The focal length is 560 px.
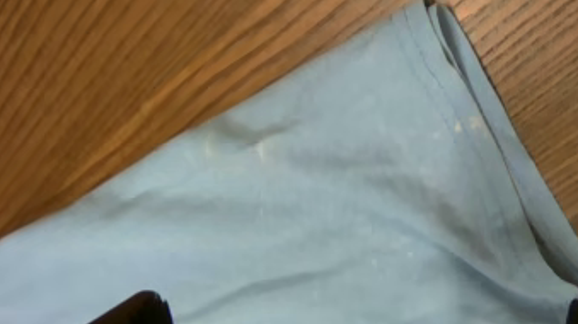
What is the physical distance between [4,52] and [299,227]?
20.3 cm

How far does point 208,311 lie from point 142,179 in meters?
0.08

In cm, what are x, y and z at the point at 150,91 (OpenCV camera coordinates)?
(-7.0, -3.7, 29.9)

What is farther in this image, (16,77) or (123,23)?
(16,77)

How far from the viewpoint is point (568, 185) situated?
0.717 ft

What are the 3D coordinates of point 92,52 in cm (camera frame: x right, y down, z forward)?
(-10.4, -6.0, 31.0)

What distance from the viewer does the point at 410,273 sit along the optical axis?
10.02 inches

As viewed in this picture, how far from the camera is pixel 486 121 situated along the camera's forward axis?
0.736ft

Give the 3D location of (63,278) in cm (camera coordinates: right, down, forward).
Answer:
(-13.0, 6.8, 35.3)

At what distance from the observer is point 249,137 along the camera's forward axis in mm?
275

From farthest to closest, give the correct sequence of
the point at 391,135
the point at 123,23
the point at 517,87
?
the point at 123,23 → the point at 391,135 → the point at 517,87

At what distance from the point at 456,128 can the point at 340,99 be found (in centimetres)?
5.4

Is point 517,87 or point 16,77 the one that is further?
point 16,77

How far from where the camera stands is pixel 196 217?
0.979 ft

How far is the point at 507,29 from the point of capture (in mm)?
215

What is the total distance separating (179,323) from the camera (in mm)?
320

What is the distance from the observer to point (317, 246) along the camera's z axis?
0.27 metres

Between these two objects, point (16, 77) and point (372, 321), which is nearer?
point (372, 321)

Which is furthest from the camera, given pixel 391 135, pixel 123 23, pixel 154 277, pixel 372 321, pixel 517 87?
pixel 154 277

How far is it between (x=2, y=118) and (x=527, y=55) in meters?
0.30

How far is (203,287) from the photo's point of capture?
307 millimetres

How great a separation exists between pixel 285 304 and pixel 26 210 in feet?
0.57

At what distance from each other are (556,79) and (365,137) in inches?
3.36
